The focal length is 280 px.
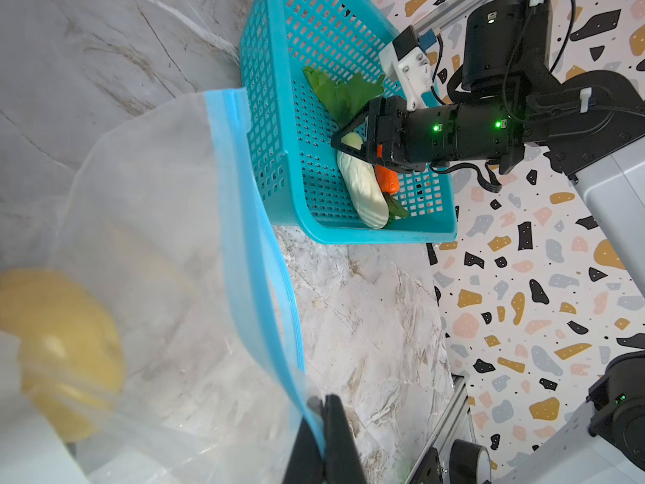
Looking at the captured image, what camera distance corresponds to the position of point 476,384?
0.68 metres

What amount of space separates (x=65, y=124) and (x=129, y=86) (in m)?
0.06

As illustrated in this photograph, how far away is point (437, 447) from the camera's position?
1.754 ft

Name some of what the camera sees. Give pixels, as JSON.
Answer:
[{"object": "zipper", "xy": [254, 230]}]

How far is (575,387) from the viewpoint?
0.56m

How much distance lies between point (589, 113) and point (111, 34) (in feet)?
1.23

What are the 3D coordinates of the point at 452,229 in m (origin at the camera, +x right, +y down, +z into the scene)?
(0.203, -0.016, 0.451)

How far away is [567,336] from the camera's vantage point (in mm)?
561

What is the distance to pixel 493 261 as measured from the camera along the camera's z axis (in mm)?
618

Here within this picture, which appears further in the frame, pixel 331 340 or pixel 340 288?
pixel 340 288

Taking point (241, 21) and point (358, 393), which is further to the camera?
point (358, 393)

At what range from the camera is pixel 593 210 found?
0.24 meters

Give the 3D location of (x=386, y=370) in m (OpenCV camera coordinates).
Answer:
(0.101, 0.191, 0.447)

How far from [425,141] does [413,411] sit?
418mm

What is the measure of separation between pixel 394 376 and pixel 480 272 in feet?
1.07

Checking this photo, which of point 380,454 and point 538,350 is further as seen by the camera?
point 538,350

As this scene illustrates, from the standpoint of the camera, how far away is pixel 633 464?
0.779ft

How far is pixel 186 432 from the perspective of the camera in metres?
0.23
